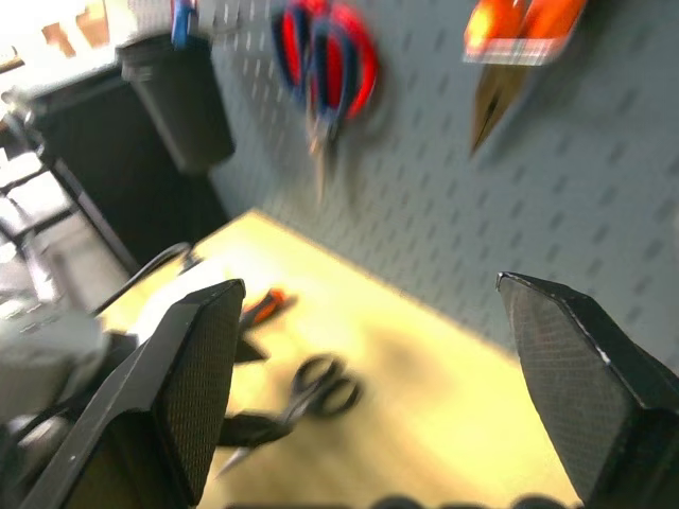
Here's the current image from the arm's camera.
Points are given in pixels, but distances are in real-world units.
Prompt: Checking: how far is the point at 599,321 from the point at 371,84?
Response: Approx. 25.0 cm.

Prompt: Camera distance of the point at 208,399?
Response: Approx. 8.1 cm.

Prompt: Along the viewing direction, how far away is the point at 452,237?
Response: Approx. 32.7 cm.

